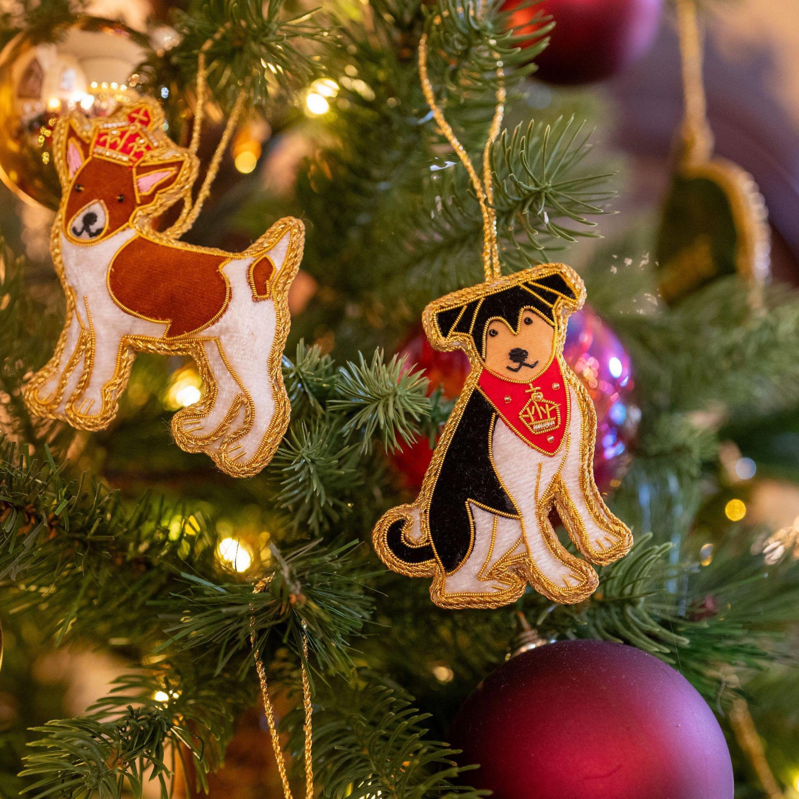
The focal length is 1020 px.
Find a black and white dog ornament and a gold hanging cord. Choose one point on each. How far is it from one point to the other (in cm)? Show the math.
Black and white dog ornament: at (507, 457), depth ≈ 30.1 cm
Gold hanging cord: at (465, 157), depth ≈ 32.2 cm
Difference across the image ≈ 9.4 cm
Depth difference = 32.2 - 30.1 = 2.1 cm
Distance = √(difference across the image² + depth difference²) = √(9.4² + 2.1²) = 9.6 cm
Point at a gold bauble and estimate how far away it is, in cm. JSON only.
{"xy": [50, 94], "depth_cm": 35.0}
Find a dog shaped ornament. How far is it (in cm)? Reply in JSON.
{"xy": [162, 295], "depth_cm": 31.5}
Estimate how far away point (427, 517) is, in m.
0.30
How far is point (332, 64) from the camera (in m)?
0.36
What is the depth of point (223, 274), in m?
0.31
